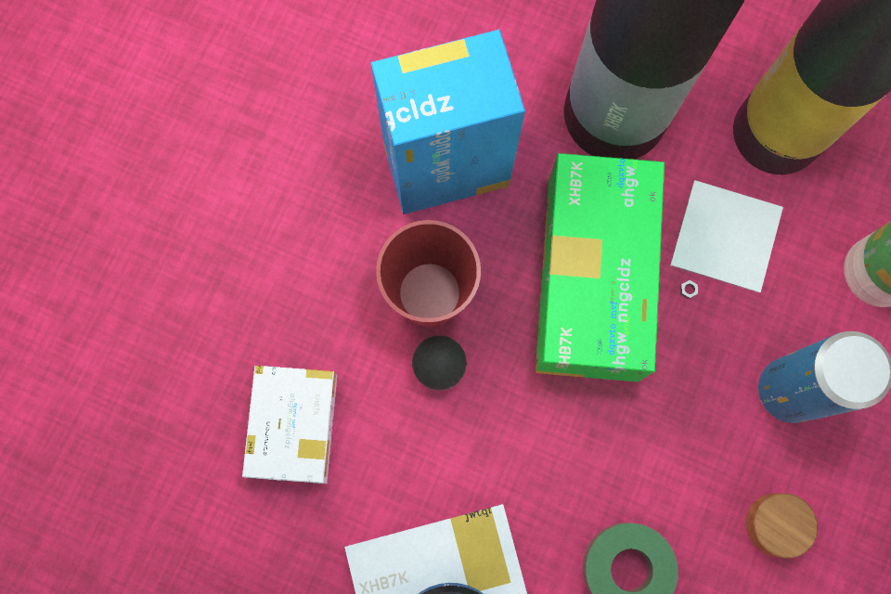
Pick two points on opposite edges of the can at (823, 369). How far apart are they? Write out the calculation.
True size ~ 5.3 cm
Edges: (817, 341), (833, 415)
Size in the image = sqrt((833 - 817)**2 + (415 - 341)**2) = 76 px
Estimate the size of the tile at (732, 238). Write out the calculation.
True size ~ 7.6 cm
Edges: (682, 223), (771, 250)
Size in the image = sqrt((771 - 682)**2 + (250 - 223)**2) = 93 px
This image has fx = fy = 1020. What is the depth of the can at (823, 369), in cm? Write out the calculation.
Distance from the camera = focal length * true size / size in the image = 1020 * 5.3 / 76 = 71.1 cm
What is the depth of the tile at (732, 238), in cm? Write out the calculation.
Distance from the camera = focal length * true size / size in the image = 1020 * 7.6 / 93 = 83.4 cm
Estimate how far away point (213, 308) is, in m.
0.83
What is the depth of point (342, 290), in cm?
83.2
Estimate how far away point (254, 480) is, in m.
0.80
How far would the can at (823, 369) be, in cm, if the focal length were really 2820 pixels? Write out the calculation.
Distance from the camera = focal length * true size / size in the image = 2820 * 5.3 / 76 = 196.7 cm
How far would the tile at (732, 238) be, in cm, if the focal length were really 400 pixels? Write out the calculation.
Distance from the camera = focal length * true size / size in the image = 400 * 7.6 / 93 = 32.7 cm
